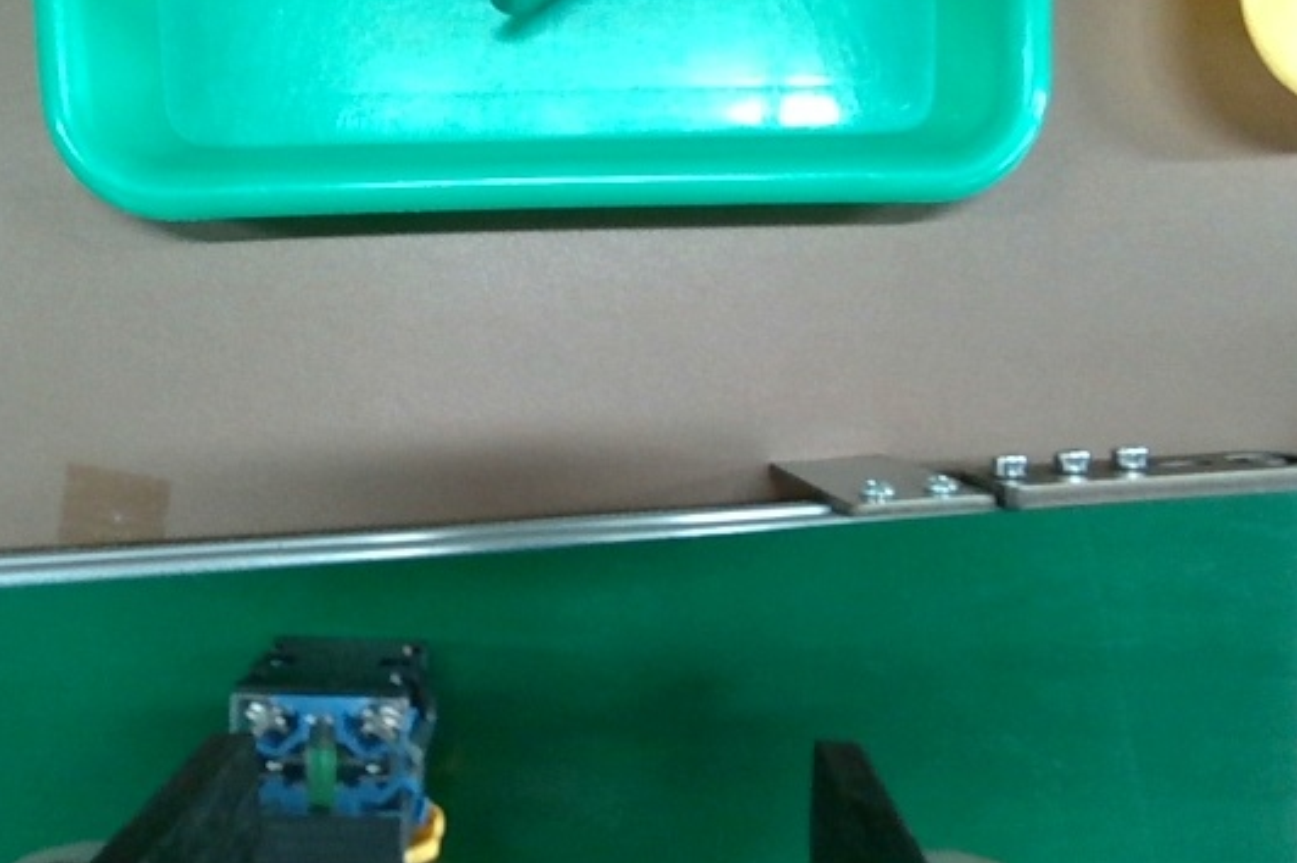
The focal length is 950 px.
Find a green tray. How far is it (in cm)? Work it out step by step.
Position in the image: (271, 40)
Endpoints: (37, 25), (1049, 25)
Size in pixels = 1049 - 37 = 1012 px
Actual size: about 25.3 cm
Distance = focal length * actual size / size in pixels = 950 * 25.3 / 1012 = 23.8 cm
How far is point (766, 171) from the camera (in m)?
0.240
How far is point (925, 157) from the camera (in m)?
0.246
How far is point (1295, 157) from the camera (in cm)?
26.8
